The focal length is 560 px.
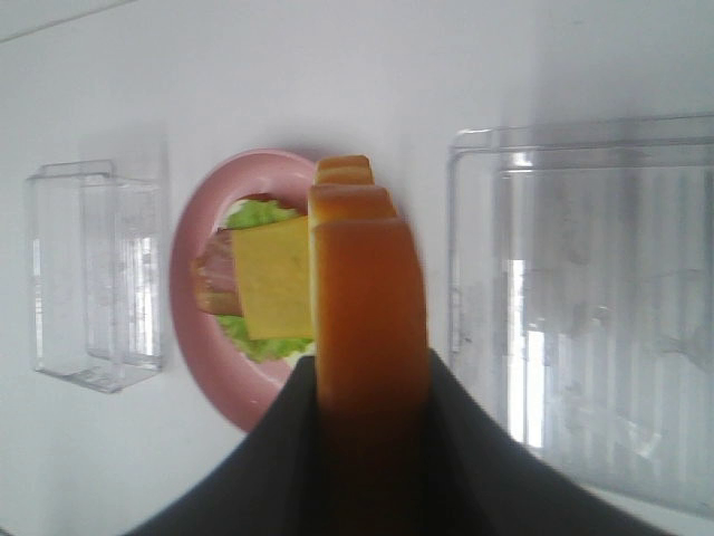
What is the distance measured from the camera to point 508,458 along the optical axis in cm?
7.7

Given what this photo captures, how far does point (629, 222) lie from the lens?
0.29 metres

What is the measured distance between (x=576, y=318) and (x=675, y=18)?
0.521ft

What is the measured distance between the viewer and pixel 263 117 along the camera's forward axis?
423mm

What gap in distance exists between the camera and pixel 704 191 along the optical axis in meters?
0.27

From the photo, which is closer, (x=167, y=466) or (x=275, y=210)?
(x=275, y=210)

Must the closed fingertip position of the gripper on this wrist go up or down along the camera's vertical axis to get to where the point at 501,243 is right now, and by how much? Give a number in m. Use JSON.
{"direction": "up", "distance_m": 0.034}

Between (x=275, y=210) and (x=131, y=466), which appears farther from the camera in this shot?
(x=131, y=466)

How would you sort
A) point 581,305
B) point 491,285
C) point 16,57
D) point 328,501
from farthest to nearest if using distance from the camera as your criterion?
point 16,57
point 491,285
point 581,305
point 328,501

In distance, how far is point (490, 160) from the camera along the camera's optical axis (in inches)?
12.99

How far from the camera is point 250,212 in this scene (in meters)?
0.40

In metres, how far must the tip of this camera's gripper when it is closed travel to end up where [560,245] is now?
0.22

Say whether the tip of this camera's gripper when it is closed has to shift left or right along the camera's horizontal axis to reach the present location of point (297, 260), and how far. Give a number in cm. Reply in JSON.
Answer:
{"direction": "left", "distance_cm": 4.0}

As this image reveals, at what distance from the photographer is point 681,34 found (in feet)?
0.90

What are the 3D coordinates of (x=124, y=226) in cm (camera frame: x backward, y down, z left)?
(-52.3, -2.0, 21.7)

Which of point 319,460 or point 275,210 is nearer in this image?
point 319,460

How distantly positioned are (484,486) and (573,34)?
29.1cm

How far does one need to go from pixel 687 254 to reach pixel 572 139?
0.08 m

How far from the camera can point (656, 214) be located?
28.4 cm

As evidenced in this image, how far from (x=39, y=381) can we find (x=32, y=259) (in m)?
0.17

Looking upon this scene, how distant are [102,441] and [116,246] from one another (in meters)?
0.20

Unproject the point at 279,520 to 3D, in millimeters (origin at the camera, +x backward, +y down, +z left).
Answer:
(-63, 31, 9)

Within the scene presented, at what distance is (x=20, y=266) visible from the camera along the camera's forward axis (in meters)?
0.63

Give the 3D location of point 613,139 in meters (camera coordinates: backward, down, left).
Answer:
(-0.294, -0.057, -0.134)

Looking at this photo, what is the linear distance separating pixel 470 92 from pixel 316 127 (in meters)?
0.12

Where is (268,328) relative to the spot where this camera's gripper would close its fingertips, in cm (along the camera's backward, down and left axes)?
(-26.7, 2.5, 6.2)

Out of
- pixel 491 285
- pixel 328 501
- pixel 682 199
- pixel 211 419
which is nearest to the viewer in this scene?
pixel 328 501
